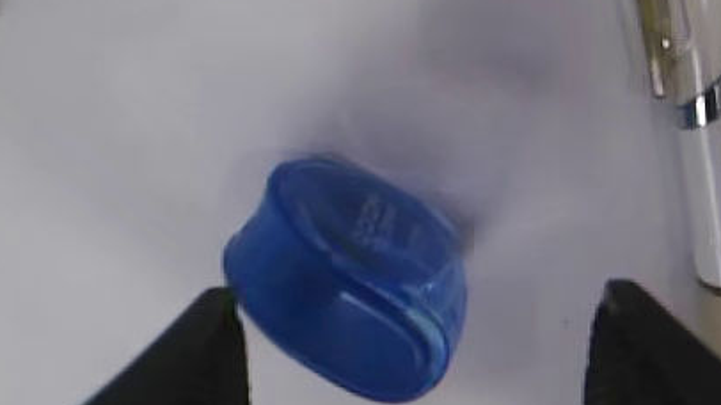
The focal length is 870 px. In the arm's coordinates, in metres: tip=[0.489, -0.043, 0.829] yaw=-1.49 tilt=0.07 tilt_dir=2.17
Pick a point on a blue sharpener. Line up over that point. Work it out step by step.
Blue sharpener: at (350, 299)
Going straight down, the gripper lands at: (416, 258)
Error right in the picture ~ -0.009 m
Error up in the picture ~ -0.003 m
Picture right, in the arm's axes = (cos(yaw), sin(yaw)) = (cos(-1.49), sin(-1.49)) = (0.081, -0.997)
Picture up, in the arm's axes = (-sin(yaw), cos(yaw)) = (0.997, 0.081)
Move = error right * picture right + error up * picture up = -0.009 * (0.081, -0.997) + (-0.003) * (0.997, 0.081) = (-0.004, 0.009) m
Target = tip + move = (0.489, -0.043) + (-0.004, 0.009) = (0.485, -0.034) m
Length of the move = sqrt((-0.004)**2 + 0.009**2) = 0.010 m
Lined up already (within 0.02 m)? 0.010 < 0.02, so yes
